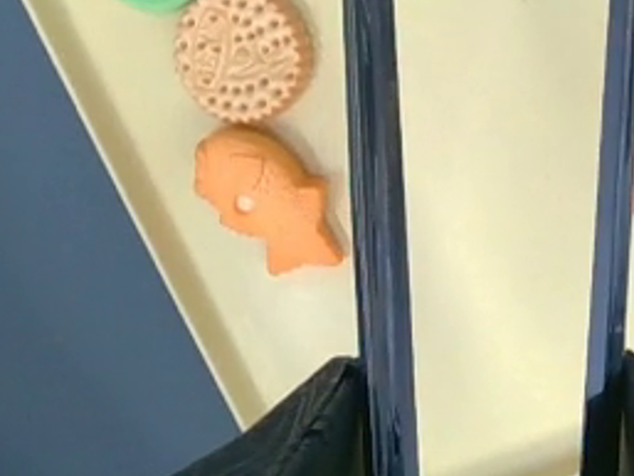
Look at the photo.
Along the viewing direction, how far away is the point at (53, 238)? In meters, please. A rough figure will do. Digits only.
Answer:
0.40
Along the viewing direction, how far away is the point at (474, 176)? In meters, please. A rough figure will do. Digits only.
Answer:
0.34
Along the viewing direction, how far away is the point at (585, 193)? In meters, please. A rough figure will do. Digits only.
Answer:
0.32
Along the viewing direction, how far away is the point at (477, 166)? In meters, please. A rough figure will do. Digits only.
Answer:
0.34
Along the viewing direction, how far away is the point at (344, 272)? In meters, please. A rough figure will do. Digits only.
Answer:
0.36
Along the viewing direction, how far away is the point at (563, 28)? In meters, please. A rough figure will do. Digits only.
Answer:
0.32
